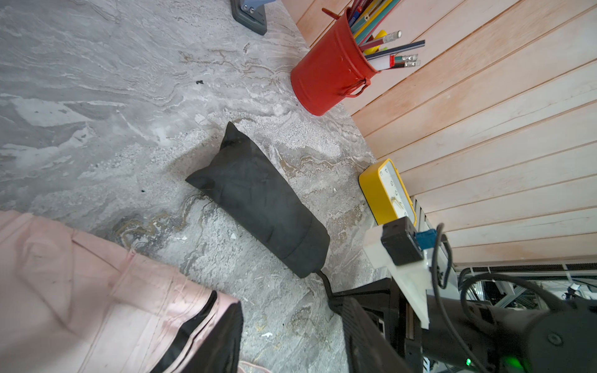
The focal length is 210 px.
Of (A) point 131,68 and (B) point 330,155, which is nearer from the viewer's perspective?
(A) point 131,68

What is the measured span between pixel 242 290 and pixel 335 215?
184mm

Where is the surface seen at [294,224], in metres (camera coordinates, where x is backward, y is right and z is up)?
(-0.221, 0.001, -0.033)

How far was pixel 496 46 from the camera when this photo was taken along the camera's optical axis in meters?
0.38

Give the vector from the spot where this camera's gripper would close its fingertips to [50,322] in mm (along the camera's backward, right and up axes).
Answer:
(-3, -115, -8)

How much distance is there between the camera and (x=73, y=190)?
146 mm

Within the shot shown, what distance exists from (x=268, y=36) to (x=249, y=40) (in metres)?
0.05

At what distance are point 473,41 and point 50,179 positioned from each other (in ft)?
1.99

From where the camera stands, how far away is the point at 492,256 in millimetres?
600

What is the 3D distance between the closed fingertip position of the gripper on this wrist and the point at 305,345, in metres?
0.18

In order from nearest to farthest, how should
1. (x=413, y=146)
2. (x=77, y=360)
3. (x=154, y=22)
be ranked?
(x=77, y=360), (x=154, y=22), (x=413, y=146)

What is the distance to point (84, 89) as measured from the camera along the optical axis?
0.17 metres

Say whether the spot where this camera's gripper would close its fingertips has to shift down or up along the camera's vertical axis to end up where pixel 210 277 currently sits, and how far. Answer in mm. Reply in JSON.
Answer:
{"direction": "down", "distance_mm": 23}

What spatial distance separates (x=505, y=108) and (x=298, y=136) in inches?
16.93

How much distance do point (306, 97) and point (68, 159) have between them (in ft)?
0.97

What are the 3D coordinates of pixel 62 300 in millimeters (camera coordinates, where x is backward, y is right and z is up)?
(-103, -114, -51)

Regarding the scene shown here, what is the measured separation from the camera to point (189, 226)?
18.9 cm

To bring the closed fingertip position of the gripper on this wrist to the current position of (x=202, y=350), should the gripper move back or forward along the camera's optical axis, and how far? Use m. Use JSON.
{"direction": "back", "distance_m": 0.029}

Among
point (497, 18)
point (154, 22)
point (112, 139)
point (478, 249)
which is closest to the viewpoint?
point (112, 139)

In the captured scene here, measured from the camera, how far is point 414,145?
1.733ft

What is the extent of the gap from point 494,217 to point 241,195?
2.190ft

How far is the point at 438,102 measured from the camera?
45.8 cm

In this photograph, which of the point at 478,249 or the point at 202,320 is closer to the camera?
the point at 202,320

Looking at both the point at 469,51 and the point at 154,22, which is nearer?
the point at 154,22

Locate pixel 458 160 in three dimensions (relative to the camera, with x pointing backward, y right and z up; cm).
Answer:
(-50.5, 40.0, 6.9)

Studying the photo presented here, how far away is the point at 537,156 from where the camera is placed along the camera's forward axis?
43.5cm

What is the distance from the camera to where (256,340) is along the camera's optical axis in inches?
7.89
